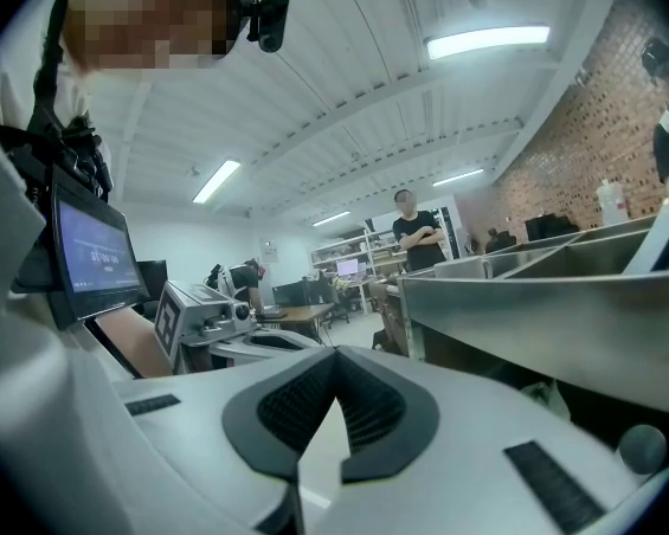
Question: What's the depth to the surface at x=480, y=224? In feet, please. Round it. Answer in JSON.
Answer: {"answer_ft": 10}

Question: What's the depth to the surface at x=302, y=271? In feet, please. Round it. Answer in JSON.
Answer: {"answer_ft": 15}

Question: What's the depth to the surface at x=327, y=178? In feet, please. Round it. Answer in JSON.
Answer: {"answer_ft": 10}

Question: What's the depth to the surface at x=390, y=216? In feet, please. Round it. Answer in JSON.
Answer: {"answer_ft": 12}

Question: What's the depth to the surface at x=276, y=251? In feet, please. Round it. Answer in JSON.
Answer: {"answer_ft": 13}

